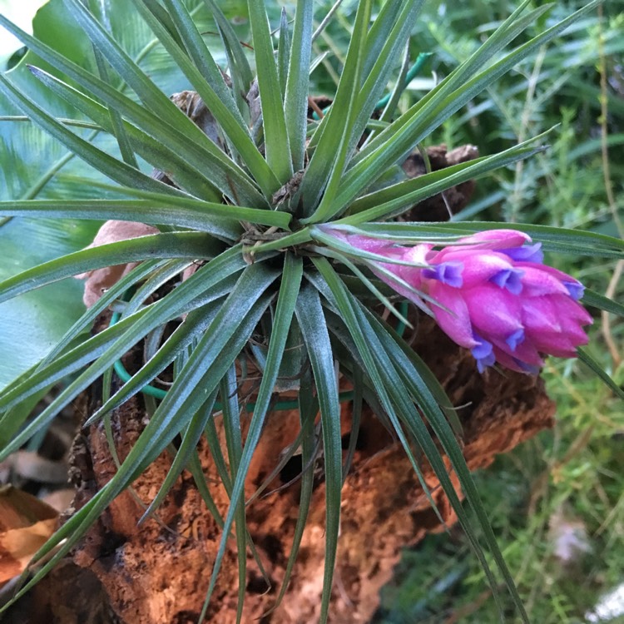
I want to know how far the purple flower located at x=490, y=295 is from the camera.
The estimated depth of the purple flower located at x=490, y=295 from the camera is 197 millimeters.
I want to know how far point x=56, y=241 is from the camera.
The estimated depth of point x=56, y=241 from the camera is 321 millimeters.
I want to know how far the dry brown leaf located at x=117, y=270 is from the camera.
The estimated depth of the dry brown leaf located at x=117, y=270 from the camera is 287 millimeters.
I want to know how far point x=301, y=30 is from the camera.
The estimated depth of point x=301, y=30 from the camera is 224 millimeters.
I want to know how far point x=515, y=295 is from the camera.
The estimated depth of point x=515, y=295 from the camera is 198 millimeters.
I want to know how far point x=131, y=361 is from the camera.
The estimated depth of point x=131, y=361 from the camera is 281 millimeters.
